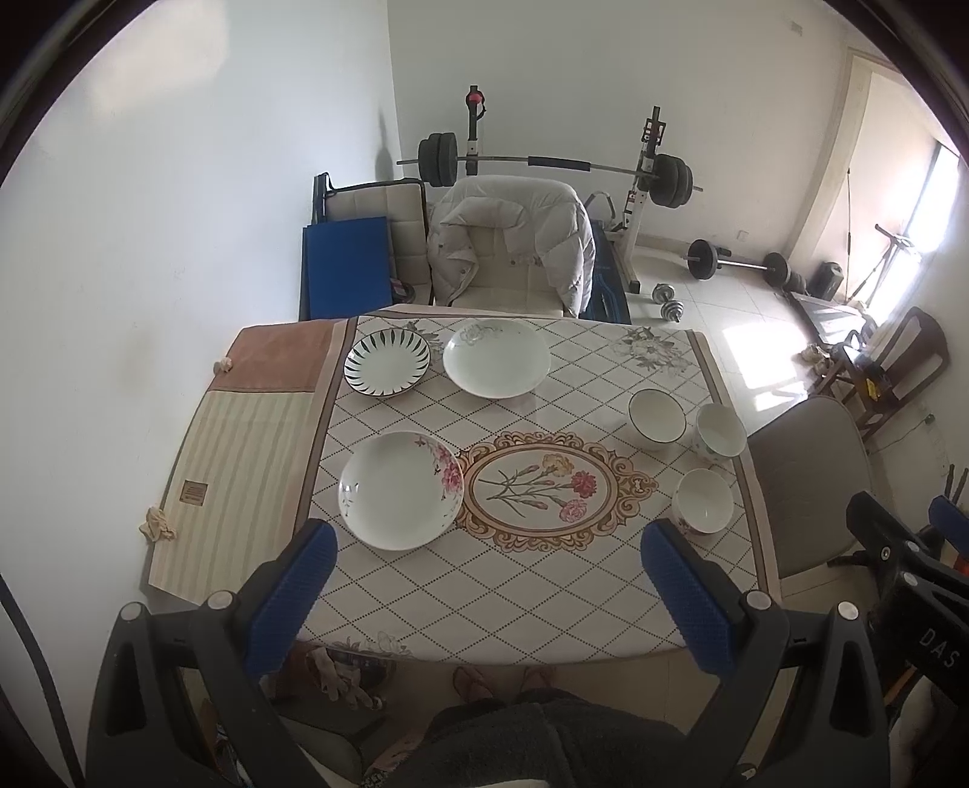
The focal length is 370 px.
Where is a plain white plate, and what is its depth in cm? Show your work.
Location: (497, 367)
Opposite edges: (442, 359), (550, 359)
Size in the image = 550 − 442 = 108 px
Physical size ≈ 21.3 cm
Distance = focal length × physical size ÷ size in the image = 370 × 21.3 ÷ 108 = 73.0 cm
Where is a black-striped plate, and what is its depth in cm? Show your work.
Location: (388, 364)
Opposite edges: (343, 374), (429, 351)
Size in the image = √((429 − 343)² + (374 − 351)²) = 89 px
Physical size ≈ 18.0 cm
Distance = focal length × physical size ÷ size in the image = 370 × 18.0 ÷ 89 = 74.8 cm
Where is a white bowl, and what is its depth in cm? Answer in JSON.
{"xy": [721, 431], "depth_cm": 59.6}
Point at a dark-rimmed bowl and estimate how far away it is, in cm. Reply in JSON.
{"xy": [658, 419], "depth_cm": 62.7}
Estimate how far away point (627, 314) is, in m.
1.665
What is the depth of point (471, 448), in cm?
61.5
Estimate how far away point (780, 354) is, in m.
1.707
